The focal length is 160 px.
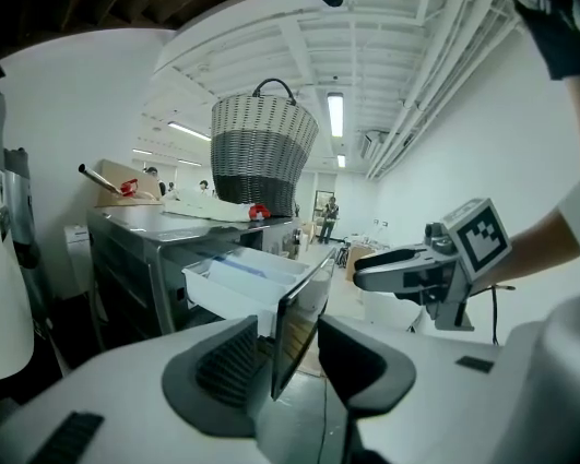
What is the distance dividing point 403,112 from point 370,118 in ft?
3.345

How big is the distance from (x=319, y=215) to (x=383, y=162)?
7.079 feet

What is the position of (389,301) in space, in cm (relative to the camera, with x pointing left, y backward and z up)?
(-101.2, -145.4, -70.7)

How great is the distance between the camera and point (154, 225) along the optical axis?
0.220 metres

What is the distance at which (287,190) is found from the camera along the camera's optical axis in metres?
0.615

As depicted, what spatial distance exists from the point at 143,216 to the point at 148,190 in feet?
4.054

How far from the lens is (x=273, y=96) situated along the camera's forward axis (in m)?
0.446

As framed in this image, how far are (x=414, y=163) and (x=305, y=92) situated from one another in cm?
207.9

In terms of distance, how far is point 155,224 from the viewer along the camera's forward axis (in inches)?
8.86

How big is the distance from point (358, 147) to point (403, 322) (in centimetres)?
371.1

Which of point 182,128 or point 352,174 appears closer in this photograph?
point 182,128

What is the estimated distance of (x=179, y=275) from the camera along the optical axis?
0.182 m

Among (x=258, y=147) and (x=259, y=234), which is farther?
(x=258, y=147)

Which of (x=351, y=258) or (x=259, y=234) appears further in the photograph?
(x=351, y=258)

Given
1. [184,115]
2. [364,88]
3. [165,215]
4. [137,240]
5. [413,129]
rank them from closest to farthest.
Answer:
[137,240] < [165,215] < [364,88] < [413,129] < [184,115]

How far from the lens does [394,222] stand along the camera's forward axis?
293.9 cm

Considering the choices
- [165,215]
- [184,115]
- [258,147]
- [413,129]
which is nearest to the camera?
[165,215]

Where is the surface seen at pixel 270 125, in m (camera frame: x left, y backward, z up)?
(0.062, -0.480, 0.350)

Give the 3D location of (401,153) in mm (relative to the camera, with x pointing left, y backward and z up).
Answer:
(-2266, -2809, 1602)

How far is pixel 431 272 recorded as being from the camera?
15.5 cm

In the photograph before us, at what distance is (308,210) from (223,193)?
4.149 m

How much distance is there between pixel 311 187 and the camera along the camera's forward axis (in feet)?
15.054

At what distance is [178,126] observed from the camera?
2.744 m
